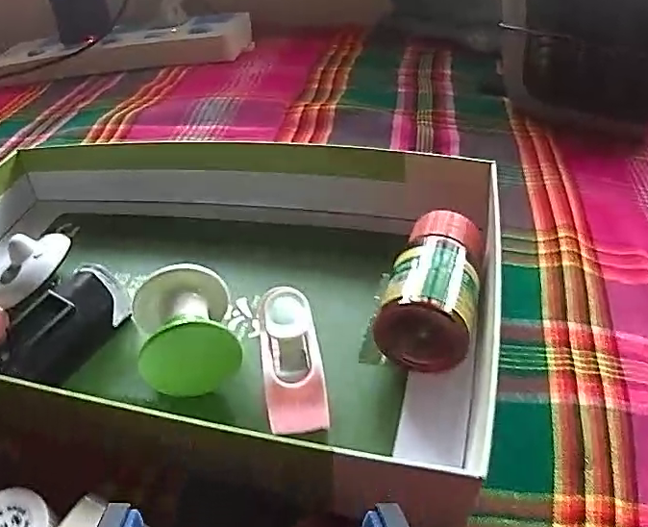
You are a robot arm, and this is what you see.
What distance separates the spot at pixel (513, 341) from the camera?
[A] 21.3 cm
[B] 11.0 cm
A
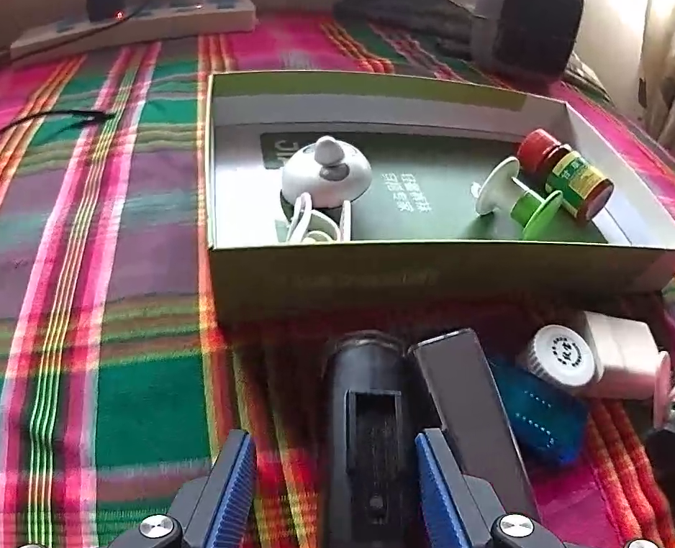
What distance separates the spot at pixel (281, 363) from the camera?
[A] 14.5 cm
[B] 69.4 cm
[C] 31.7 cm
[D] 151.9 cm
A
